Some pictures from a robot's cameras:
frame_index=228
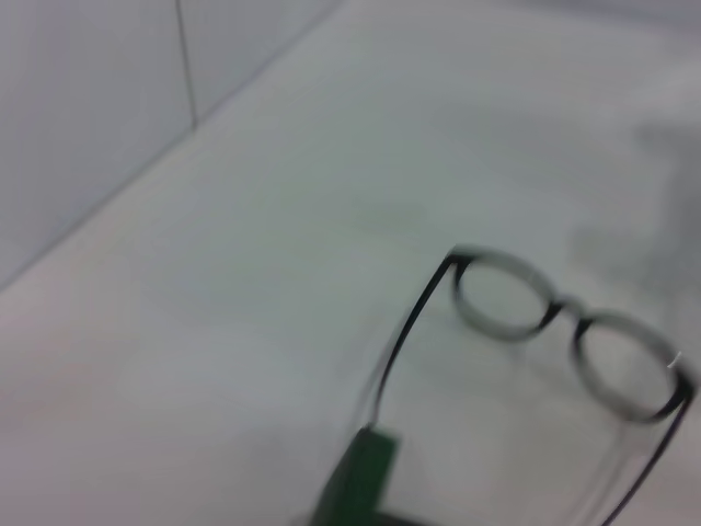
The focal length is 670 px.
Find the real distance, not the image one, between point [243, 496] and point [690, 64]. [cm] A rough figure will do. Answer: Approx. 59 cm
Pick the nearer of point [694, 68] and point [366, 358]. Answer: Point [366, 358]
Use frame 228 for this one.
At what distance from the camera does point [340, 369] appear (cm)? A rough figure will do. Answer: Approx. 38 cm
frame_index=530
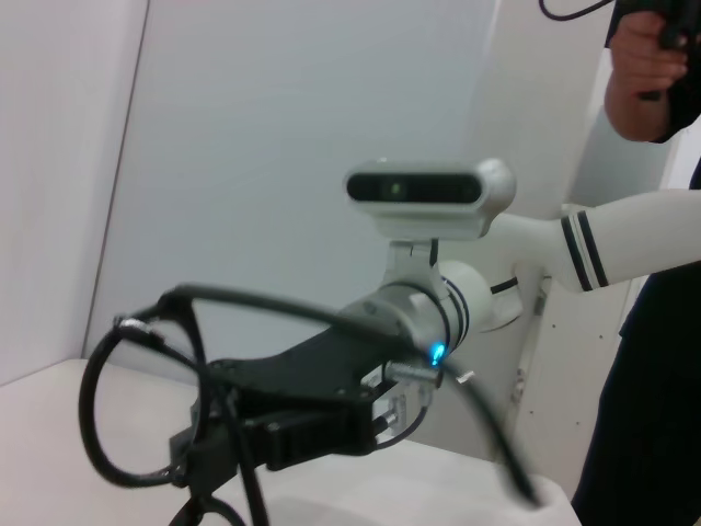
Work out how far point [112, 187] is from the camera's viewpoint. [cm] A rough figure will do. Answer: Approx. 79 cm
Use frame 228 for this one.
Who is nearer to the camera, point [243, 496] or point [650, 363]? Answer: Point [243, 496]
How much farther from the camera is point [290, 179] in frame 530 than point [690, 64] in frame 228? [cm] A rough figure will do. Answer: 12 cm
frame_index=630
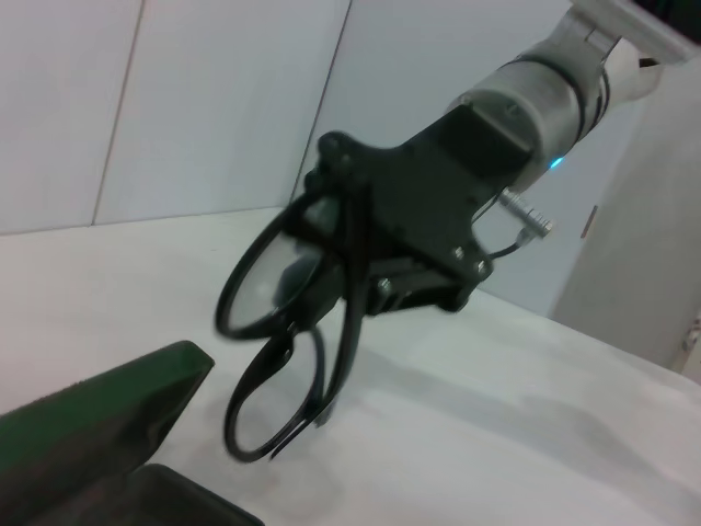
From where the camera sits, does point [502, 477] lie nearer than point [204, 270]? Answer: Yes
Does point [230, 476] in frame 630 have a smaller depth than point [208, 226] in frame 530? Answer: Yes
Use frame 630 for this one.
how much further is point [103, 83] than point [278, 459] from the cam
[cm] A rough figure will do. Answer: Approx. 18 cm
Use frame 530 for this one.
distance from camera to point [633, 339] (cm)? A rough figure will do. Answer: Approx. 102 cm
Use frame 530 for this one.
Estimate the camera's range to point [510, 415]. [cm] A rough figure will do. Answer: Approx. 180 cm
